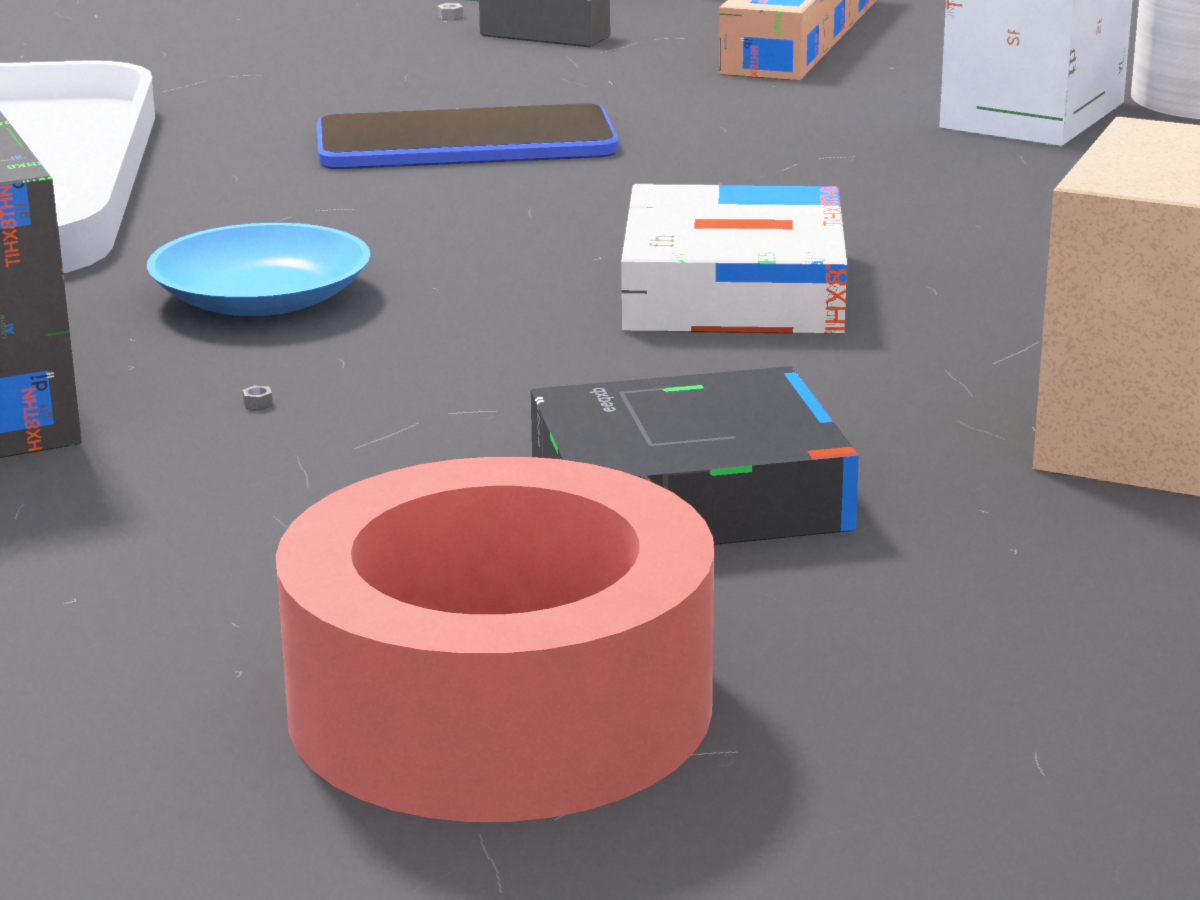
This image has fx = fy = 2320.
Comparing the nut seen at column 257, row 397 and the point at column 754, row 705, the smaller distance from the camera belongs to the point at column 754, row 705.
The distance between the lens and the box seen at column 713, row 447 is 719 mm.
In this photo, of the point at column 312, row 146 and the point at column 1119, row 699, the one closer to the camera is the point at column 1119, row 699.
Along the camera's viewing axis, the point at column 641, row 554 is 605 mm out.
The point at column 7, row 138 sits 792 mm from the camera.
The z-distance from the camera to the point at column 366, row 602 is 582 mm.
